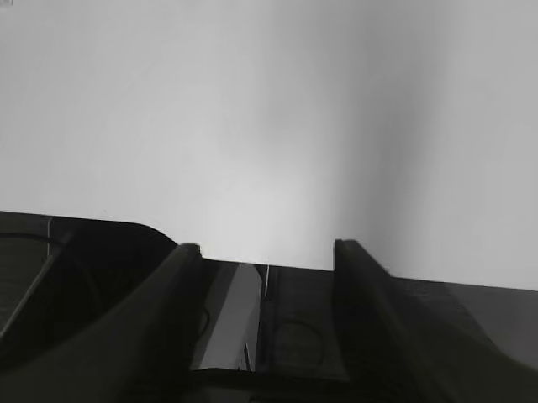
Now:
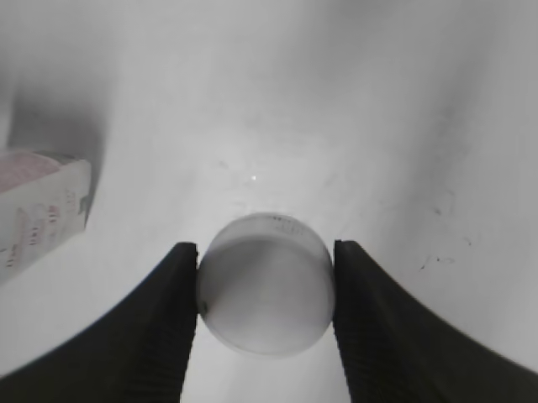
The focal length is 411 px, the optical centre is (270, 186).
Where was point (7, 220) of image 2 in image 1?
out of view
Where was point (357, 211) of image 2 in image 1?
out of view
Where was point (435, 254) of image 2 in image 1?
out of view
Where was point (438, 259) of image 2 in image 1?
out of view
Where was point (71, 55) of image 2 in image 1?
out of view
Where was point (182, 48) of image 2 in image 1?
out of view
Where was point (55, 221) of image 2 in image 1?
out of view
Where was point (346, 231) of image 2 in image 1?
out of view
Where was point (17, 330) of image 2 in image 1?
out of view
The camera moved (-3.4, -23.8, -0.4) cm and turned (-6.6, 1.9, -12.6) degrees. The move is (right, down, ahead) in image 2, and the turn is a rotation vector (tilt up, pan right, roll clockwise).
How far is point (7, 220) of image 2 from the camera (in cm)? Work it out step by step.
Match in image 1: out of view, so can't triangulate
Estimated depth ~ 18.8 cm
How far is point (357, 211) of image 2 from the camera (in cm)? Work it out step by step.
Match in image 1: out of view, so can't triangulate
Estimated depth ~ 25.9 cm
